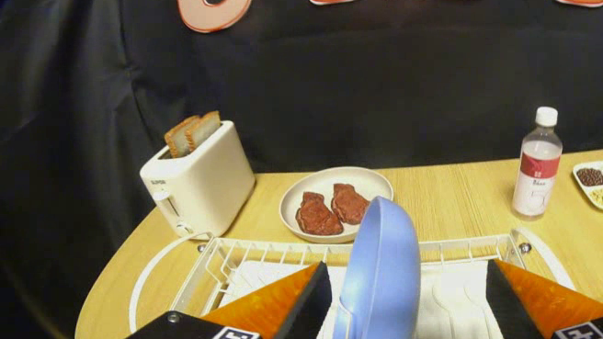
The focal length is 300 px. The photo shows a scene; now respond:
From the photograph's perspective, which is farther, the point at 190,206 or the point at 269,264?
the point at 190,206

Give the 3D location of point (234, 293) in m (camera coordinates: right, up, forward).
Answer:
(-0.109, -0.198, 0.392)

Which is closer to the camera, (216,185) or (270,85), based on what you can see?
(216,185)

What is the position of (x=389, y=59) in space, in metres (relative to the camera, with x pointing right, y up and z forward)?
(0.168, 0.260, 0.558)

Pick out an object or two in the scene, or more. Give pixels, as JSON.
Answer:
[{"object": "plate", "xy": [377, 302]}, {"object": "rack", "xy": [212, 262]}]

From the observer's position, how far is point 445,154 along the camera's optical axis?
2.079 feet

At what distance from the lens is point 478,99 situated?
0.532 meters

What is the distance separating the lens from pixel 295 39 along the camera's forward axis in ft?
1.994

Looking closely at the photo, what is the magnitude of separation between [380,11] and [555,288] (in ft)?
1.965

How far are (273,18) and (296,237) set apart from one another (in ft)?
1.696

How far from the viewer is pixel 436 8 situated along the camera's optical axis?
1.508 feet

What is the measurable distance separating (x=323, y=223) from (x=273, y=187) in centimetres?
19.8

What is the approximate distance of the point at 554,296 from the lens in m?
0.077

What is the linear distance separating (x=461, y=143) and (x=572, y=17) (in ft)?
1.386

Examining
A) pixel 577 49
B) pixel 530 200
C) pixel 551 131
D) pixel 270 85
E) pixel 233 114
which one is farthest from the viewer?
pixel 233 114

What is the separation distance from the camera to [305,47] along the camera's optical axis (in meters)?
0.610

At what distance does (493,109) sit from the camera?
532mm

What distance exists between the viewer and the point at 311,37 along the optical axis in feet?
1.942
